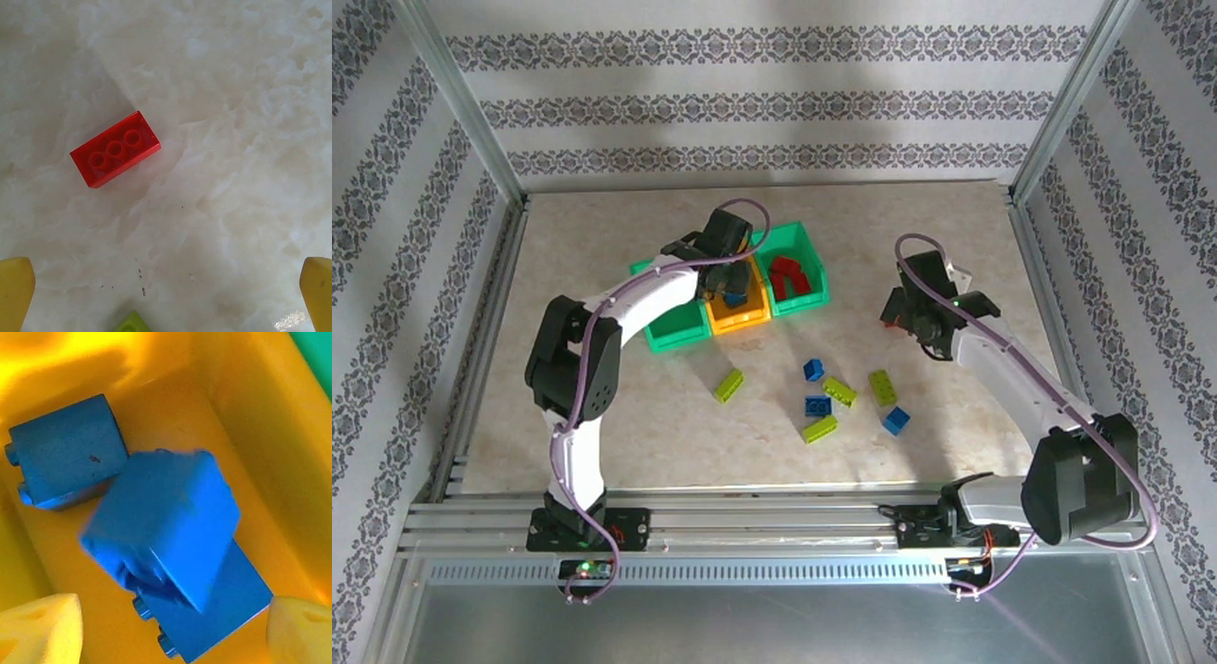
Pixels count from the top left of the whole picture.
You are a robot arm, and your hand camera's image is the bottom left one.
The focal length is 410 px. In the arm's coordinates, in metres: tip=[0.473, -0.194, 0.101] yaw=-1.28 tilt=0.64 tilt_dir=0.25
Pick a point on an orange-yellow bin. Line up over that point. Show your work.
Orange-yellow bin: pixel (281, 475)
Where the gripper would land: (172, 602)
Gap right in the picture ≈ 0.039 m
Gap up in the picture ≈ 0.040 m
Picture right, in the arm's axes = (cos(yaw), sin(yaw)) = (cos(-1.28), sin(-1.28)) = (0.287, -0.958)
Picture up, in the arm's axes = (-sin(yaw), cos(yaw)) = (0.958, 0.287)
Move = gap right × picture right + gap up × picture up = 0.039 × (0.287, -0.958) + 0.040 × (0.958, 0.287) = (0.050, -0.026) m
New position = tip + move = (0.473, -0.194) + (0.050, -0.026) = (0.523, -0.220) m
Distance to move = √(0.050² + (-0.026)²) = 0.056 m
Lined up before moving (within 0.02 m)? 0.056 ≥ 0.02, so no
